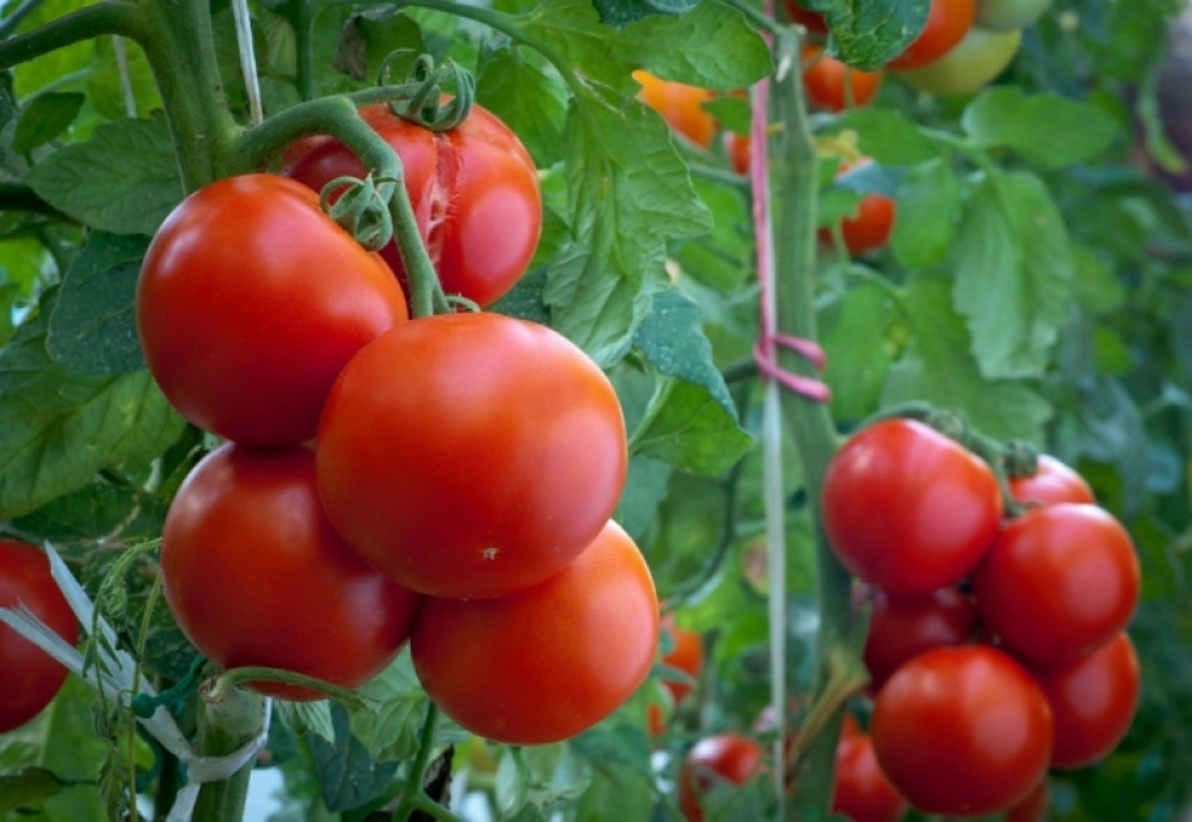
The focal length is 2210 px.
Checking: how far is the small green leaflet at column 1013, row 273 from the green unripe tomato at column 967, row 63?
a: 6.9 cm
b: 3.0 cm
c: 10.5 cm
d: 4.6 cm
Answer: c
In this picture, how far from the camera is the point at column 1077, row 214?
a: 140.5 cm
b: 66.7 cm
c: 15.0 cm
d: 31.7 cm
Answer: a
Measure how far the point at column 150, row 504 and the green leaf at column 616, row 223 are from each other.
a: 18.1 cm
b: 9.0 cm
Answer: a
